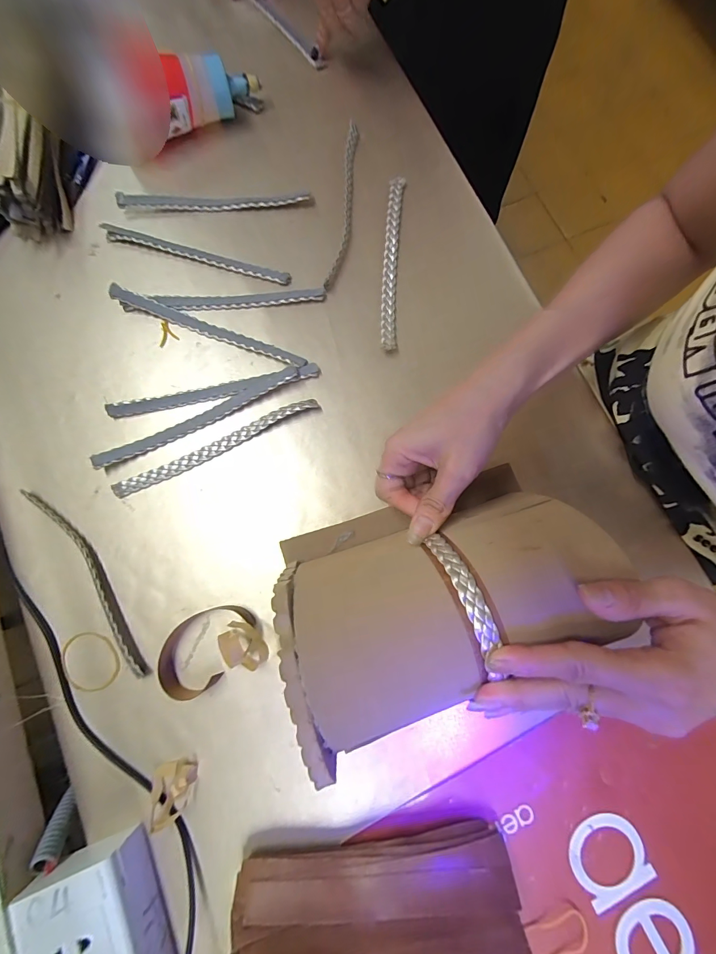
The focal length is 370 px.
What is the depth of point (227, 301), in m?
0.355
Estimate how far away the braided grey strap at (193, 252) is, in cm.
36.7
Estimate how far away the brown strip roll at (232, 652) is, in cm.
29.1
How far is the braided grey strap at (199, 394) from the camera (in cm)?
33.8
